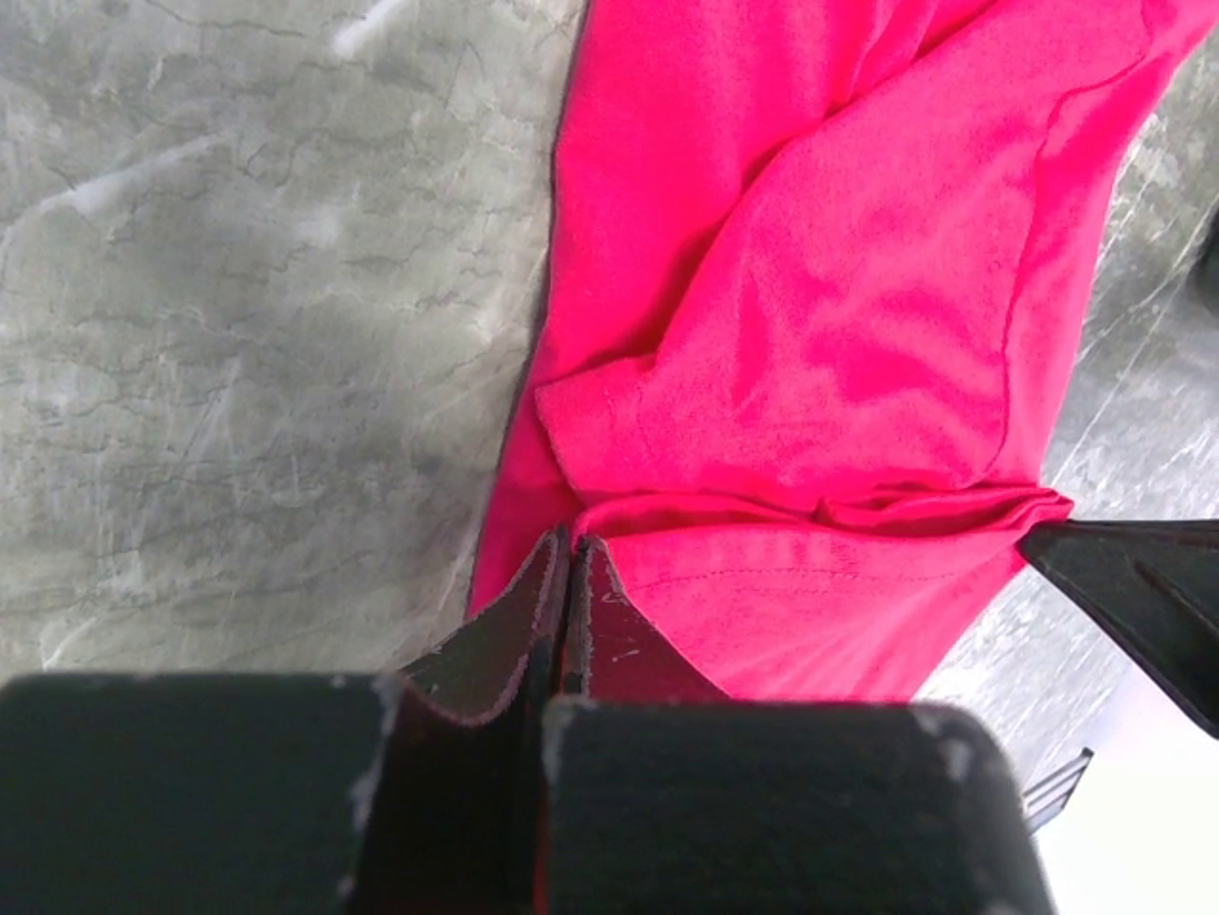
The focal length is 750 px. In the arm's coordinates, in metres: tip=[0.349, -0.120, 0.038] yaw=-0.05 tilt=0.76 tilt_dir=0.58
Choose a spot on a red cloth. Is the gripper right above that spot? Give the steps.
Red cloth: at (831, 204)
Spot straight below the gripper: (516, 503)
Gap right in the image ≈ 0.084 m
Gap up in the image ≈ 0.058 m
Image right, in the arm's axes = (cos(yaw), sin(yaw)) = (cos(-0.05), sin(-0.05)) = (0.999, -0.050)
Image up, in the arm's axes = (-sin(yaw), cos(yaw)) = (0.050, 0.999)
Move = gap right × image right + gap up × image up = 0.084 × (0.999, -0.050) + 0.058 × (0.050, 0.999) = (0.087, 0.054) m
Goal = tip + move = (0.349, -0.120) + (0.087, 0.054) = (0.436, -0.066) m
Length of the move = √(0.087² + 0.054²) = 0.102 m
Lined up (within 0.02 m)? 0.102 ≥ 0.02, so no
